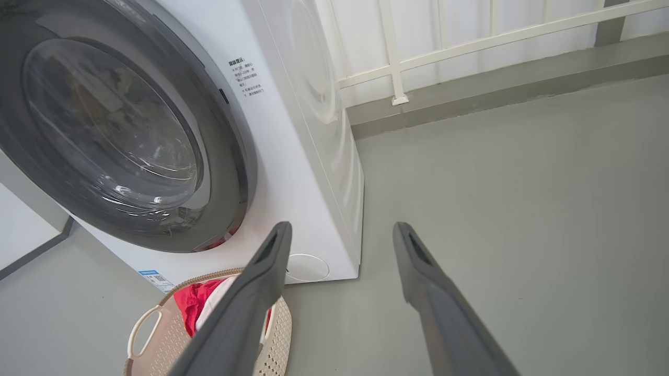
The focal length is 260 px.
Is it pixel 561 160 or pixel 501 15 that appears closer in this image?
pixel 561 160

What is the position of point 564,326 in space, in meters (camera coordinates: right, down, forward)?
(0.382, 0.231, 0.403)

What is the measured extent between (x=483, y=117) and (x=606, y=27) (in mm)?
636

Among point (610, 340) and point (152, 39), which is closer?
point (152, 39)

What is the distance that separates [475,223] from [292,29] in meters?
0.580

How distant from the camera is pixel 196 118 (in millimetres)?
348

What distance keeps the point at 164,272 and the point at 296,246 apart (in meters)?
0.411

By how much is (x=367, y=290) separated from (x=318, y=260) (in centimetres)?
13.1

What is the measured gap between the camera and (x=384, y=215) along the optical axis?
73.9 cm

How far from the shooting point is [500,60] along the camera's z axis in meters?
1.084

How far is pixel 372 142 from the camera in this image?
107.8 centimetres

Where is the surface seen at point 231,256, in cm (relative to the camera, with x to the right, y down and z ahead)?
(-23.4, 16.0, 58.6)

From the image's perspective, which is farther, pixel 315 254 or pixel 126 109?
pixel 315 254

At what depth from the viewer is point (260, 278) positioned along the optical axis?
0.075 metres

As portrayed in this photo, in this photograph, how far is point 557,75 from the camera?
0.898 m

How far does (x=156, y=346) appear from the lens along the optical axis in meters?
0.515

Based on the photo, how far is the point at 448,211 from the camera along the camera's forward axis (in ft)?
2.216
